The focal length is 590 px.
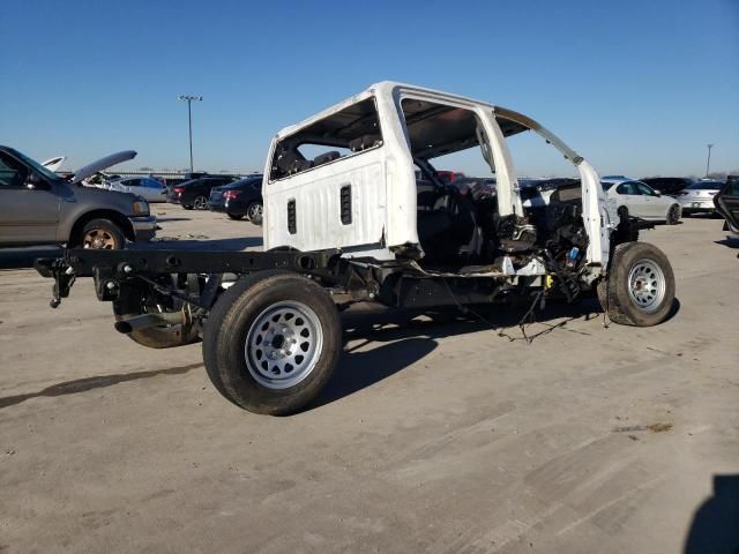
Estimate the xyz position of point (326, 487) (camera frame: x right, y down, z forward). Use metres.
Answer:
(-0.21, 1.02, 2.85)

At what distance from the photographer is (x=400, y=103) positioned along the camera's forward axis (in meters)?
4.38

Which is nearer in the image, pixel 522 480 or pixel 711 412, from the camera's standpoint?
pixel 522 480

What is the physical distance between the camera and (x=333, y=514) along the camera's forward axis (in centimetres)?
262

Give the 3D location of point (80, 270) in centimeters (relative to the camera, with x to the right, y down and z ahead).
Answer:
(-174, -4, 354)

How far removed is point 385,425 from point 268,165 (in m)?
3.27

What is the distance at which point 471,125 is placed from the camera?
5.59 metres

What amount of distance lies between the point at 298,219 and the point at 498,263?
1.81m

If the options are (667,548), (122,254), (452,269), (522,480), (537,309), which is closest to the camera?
(667,548)

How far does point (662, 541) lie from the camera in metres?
2.44

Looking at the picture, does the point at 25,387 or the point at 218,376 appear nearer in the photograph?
the point at 218,376

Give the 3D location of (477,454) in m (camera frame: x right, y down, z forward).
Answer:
(0.59, 0.96, 3.20)

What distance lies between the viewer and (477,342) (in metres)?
5.43

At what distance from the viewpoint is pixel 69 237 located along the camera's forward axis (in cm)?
934

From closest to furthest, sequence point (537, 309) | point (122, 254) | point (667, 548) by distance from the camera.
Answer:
1. point (667, 548)
2. point (122, 254)
3. point (537, 309)

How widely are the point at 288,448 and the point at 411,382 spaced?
1307mm

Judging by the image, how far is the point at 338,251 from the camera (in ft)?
14.4

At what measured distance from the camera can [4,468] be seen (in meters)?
2.99

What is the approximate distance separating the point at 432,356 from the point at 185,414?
2.13 m

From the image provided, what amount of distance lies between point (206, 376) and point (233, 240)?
10112 millimetres

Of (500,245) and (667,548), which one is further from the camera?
(500,245)

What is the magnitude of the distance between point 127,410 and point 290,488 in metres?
1.51

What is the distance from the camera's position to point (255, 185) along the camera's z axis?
70.0 ft
